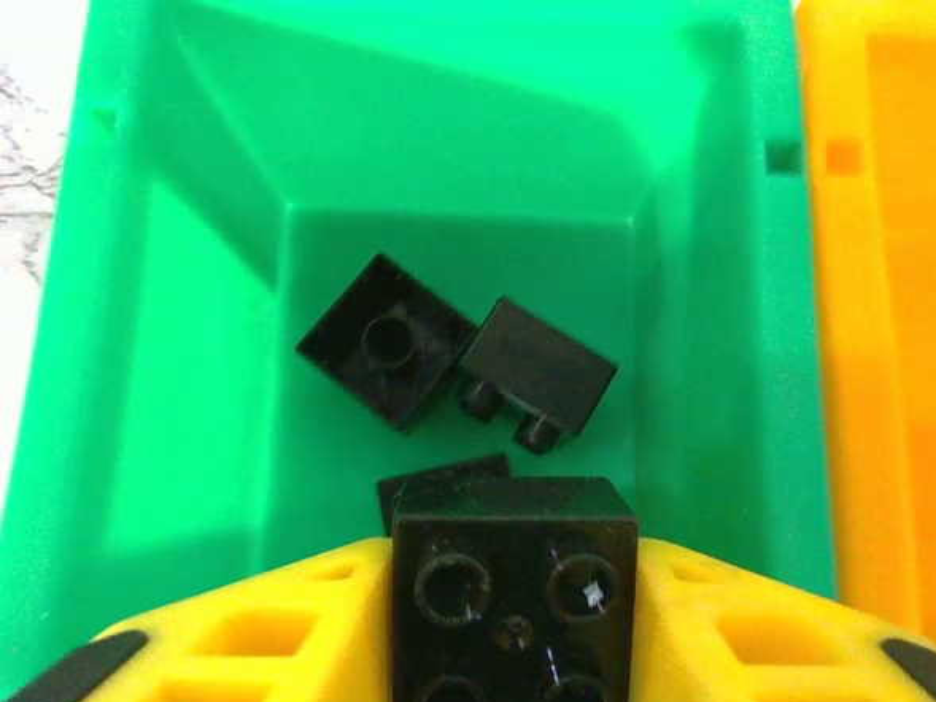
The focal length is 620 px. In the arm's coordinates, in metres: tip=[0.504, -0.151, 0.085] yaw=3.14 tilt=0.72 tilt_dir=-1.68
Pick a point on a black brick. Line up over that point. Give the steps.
Black brick: at (512, 588)
Where the gripper would land: (512, 572)
Offset right in the picture ≈ -0.001 m
Offset up in the picture ≈ -0.001 m
Picture right, in the arm's axes = (cos(yaw), sin(yaw)) = (cos(3.14), sin(3.14)) = (-1.000, 0.002)
Picture up, in the arm's axes = (-sin(yaw), cos(yaw)) = (-0.002, -1.000)
Move = offset right × picture right + offset up × picture up = -0.001 × (-1.000, 0.002) + (-0.001) × (-0.002, -1.000) = (0.001, 0.001) m
Goal = tip + move = (0.504, -0.151) + (0.001, 0.001) = (0.505, -0.150) m
Distance to move = √(0.001² + 0.001²) = 0.001 m
Lined up already (within 0.02 m)? 0.001 < 0.02, so yes
